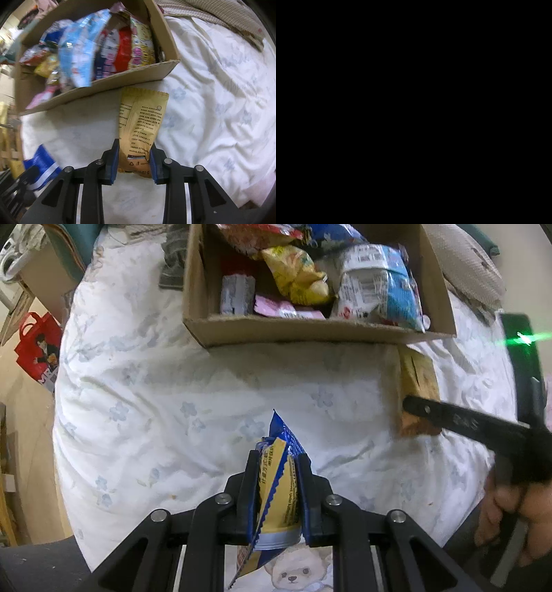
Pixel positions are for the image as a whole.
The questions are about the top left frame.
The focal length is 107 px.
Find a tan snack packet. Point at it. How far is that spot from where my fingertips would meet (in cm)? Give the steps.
Where the fingertips would meet: pixel (134, 144), depth ≈ 12.9 cm
Tan snack packet: pixel (141, 120), depth ≈ 11.0 cm
Forward = object depth − fingertip depth = 11.0 − 12.9 = -1.9 cm
Right of the fingertips ≈ 0.7 cm
Down from the fingertips ≈ -3.0 cm
Total distance = √(forward² + right² + down²) = √((-1.9)² + 0.7² + (-3.0)²) = 3.6 cm
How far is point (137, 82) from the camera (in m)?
0.142
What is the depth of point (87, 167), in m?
0.070
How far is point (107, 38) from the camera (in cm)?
10.4
